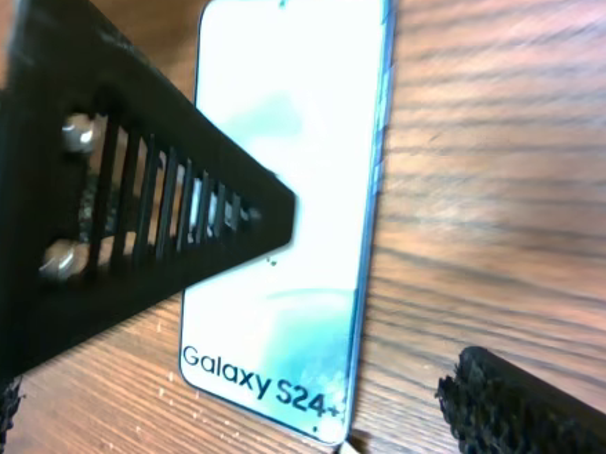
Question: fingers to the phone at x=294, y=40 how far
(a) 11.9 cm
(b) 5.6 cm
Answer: (a) 11.9 cm

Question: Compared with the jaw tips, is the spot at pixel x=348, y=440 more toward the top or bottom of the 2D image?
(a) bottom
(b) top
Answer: (a) bottom

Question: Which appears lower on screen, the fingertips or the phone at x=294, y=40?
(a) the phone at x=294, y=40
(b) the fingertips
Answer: (b) the fingertips

